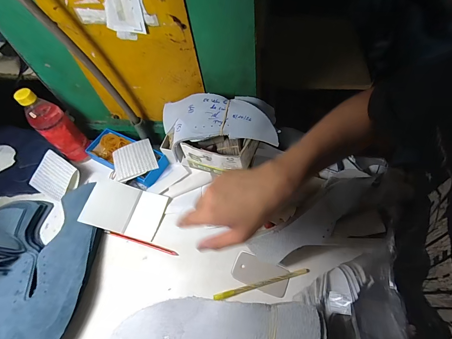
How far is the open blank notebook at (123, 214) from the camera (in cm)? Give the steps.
Edge pixels: (88, 197), (161, 220)
Physical size across the view ~ 16.1 cm
Size in pixels = sqrt((161 - 88)**2 + (220 - 197)**2) = 77 px
Focal length ~ 270 px
Depth = focal length * physical size / size in pixels = 270 * 16.1 / 77 = 56.5 cm
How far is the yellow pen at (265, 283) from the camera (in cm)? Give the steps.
Edge pixels: (213, 299), (309, 270)
Physical size across the view ~ 18.4 cm
Size in pixels = sqrt((309 - 213)**2 + (299 - 270)**2) = 100 px
Depth = focal length * physical size / size in pixels = 270 * 18.4 / 100 = 49.7 cm
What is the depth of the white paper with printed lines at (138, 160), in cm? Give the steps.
Edge pixels: (112, 176), (155, 157)
Physical size across the view ~ 10.6 cm
Size in pixels = sqrt((155 - 112)**2 + (176 - 157)**2) = 47 px
Depth = focal length * physical size / size in pixels = 270 * 10.6 / 47 = 60.9 cm
